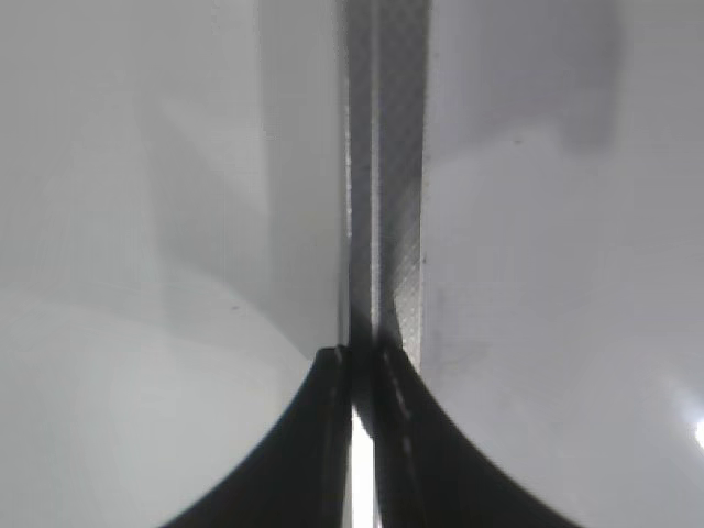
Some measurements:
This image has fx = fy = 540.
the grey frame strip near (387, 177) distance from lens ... 4.9 inches
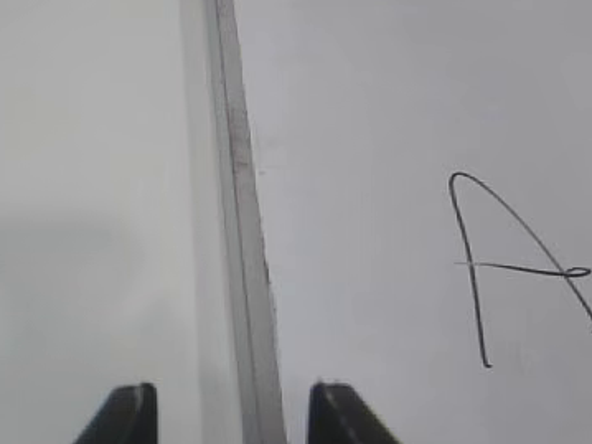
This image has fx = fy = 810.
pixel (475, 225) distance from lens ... 16.1 inches
